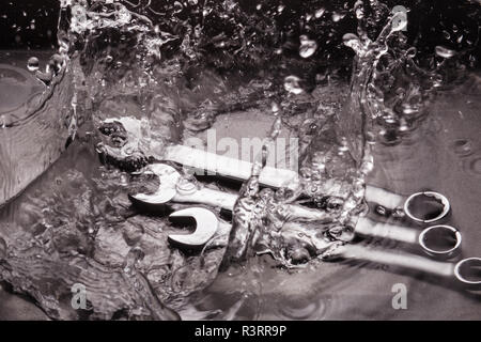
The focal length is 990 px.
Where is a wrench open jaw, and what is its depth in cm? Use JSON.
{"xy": [201, 227], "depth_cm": 55.6}
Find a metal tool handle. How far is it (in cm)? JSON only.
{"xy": [229, 166], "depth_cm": 59.9}
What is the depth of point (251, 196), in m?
0.55
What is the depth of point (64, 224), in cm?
55.5
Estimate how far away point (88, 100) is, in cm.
63.6
